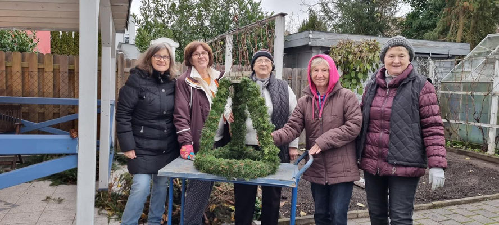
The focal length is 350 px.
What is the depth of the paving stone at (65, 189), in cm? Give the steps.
Opposite edges: (55, 189), (76, 191)
Physical size: about 29.5 cm
Size in pixels = sqrt((76 - 55)^2 + (191 - 189)^2) = 21 px
Depth = focal length * physical size / size in pixels = 350 * 29.5 / 21 = 491.7 cm
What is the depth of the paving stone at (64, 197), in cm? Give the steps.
Opposite edges: (53, 197), (76, 197)
Physical size: about 30.0 cm
Size in pixels = 76 - 53 = 23 px
Depth = focal length * physical size / size in pixels = 350 * 30.0 / 23 = 456.5 cm
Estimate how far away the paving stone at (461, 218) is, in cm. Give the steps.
Opposite edges: (446, 215), (472, 220)
Physical size: about 32.9 cm
Size in pixels = sqrt((472 - 446)^2 + (220 - 215)^2) = 26 px
Depth = focal length * physical size / size in pixels = 350 * 32.9 / 26 = 442.9 cm
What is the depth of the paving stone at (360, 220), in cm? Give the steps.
Opposite edges: (349, 221), (370, 221)
Physical size: about 24.0 cm
Size in pixels = 370 - 349 = 21 px
Depth = focal length * physical size / size in pixels = 350 * 24.0 / 21 = 400.0 cm
